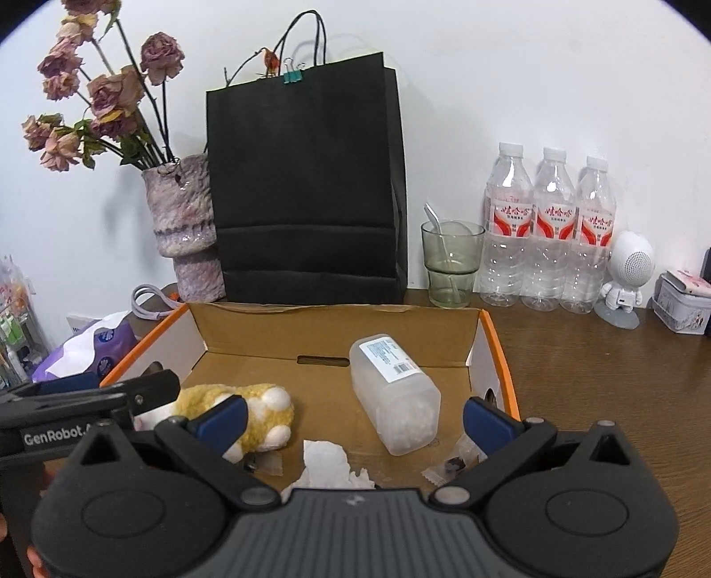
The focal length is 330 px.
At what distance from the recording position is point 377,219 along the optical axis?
0.353m

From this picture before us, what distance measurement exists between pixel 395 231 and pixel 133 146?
1.389ft

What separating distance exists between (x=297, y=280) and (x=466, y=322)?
0.227 meters

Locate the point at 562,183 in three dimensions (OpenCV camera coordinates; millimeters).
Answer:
(264, -177, 338)

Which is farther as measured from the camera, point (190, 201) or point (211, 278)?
point (211, 278)

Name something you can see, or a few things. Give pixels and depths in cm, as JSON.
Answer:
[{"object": "box", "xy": [338, 320], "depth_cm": 32.5}, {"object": "jar", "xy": [393, 396], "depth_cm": 22.3}]

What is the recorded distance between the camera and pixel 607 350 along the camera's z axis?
1.077 feet

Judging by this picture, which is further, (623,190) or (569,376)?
(623,190)

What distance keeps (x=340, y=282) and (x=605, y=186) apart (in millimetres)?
383

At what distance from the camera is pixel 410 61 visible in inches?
13.31

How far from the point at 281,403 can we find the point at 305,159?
0.891ft

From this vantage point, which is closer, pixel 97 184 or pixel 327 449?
pixel 327 449

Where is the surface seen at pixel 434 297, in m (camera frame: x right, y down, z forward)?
(0.106, -0.032, 0.445)

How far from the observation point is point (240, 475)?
0.061 metres

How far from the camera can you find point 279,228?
399 mm

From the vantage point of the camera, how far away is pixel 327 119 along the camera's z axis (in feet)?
1.044

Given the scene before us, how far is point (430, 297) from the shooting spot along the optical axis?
454 mm

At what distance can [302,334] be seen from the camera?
341 mm
